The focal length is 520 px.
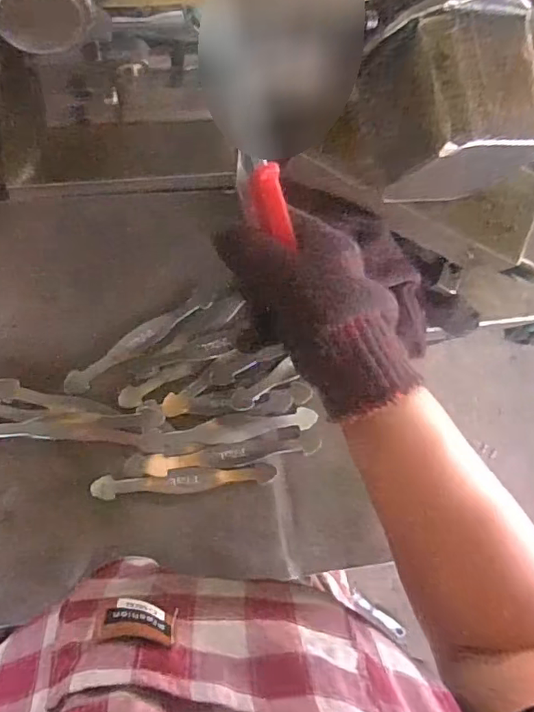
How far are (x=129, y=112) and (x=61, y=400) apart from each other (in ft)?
0.791

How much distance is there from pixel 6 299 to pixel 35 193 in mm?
93

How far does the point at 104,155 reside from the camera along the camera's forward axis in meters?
0.422

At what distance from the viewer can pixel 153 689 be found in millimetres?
224

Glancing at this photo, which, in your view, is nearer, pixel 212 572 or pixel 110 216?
pixel 212 572

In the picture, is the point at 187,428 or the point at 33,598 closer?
the point at 33,598

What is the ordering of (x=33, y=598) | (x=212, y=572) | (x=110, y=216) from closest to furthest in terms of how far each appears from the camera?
(x=33, y=598) < (x=212, y=572) < (x=110, y=216)

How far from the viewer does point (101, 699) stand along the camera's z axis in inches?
8.51

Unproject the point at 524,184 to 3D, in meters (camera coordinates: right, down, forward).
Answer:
(0.187, -0.134, 0.453)

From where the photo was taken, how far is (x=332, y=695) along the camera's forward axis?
244 millimetres

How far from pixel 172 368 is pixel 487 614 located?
0.263 metres

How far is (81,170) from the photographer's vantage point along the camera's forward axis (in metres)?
0.420

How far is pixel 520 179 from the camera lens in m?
0.451

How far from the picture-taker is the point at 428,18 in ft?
0.401

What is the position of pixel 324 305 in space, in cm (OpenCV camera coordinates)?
(2.6, -2.8, 29.9)

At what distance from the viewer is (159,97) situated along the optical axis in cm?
40.6

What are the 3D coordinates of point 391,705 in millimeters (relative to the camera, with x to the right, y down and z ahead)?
(51, 159, 256)

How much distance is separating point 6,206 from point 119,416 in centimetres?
20.1

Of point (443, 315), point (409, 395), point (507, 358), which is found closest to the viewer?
point (409, 395)

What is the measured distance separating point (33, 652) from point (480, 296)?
468 mm

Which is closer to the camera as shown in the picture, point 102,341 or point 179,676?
point 179,676

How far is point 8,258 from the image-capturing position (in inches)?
15.92

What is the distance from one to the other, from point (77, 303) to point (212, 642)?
287 millimetres
